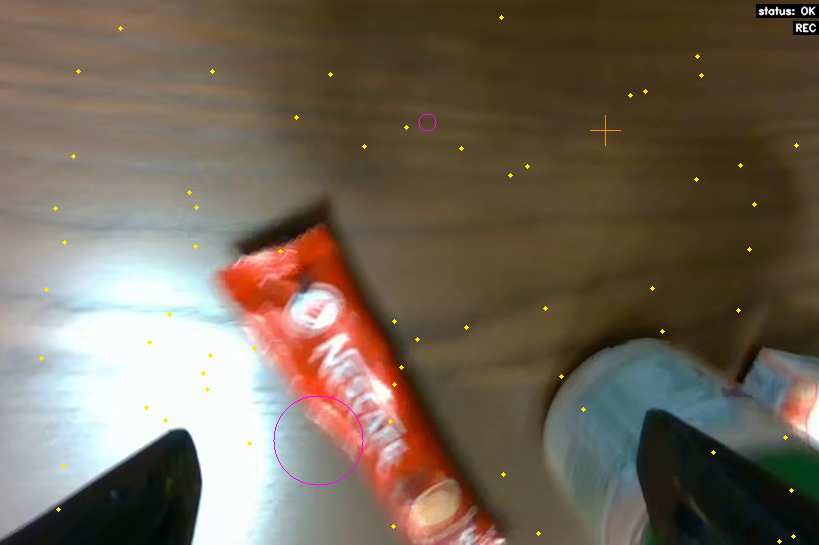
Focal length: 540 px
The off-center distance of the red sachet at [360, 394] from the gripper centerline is 1.4cm left.
